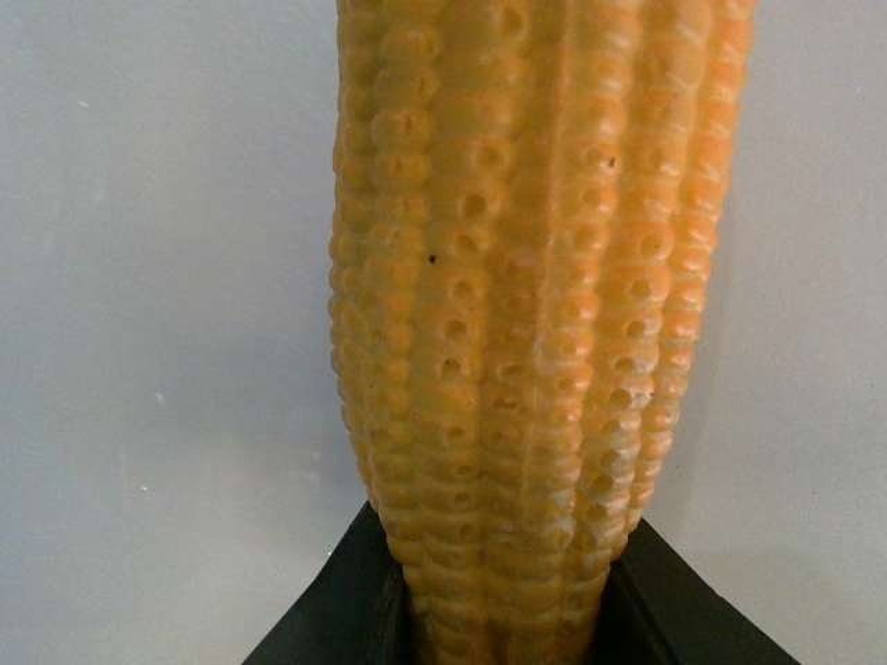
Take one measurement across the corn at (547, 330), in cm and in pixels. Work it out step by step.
Real span: about 4.4 cm
Edges: (332, 323), (699, 336)
Span in pixels = sqrt((699 - 332)^2 + (336 - 323)^2) = 367 px
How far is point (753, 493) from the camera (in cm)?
11.2
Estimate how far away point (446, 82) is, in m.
0.056
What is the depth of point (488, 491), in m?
0.062
